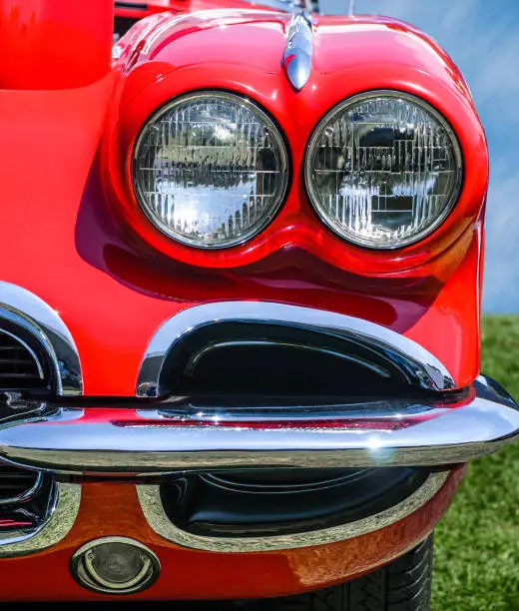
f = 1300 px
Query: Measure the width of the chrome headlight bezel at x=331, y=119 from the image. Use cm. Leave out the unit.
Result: 15
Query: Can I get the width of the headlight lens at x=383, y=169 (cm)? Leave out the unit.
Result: 14
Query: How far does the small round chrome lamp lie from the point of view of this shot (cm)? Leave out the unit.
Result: 128
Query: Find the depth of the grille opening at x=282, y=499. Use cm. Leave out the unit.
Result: 125
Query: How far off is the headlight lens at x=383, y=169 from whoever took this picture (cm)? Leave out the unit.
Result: 119
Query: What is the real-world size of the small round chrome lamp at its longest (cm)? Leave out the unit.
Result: 9
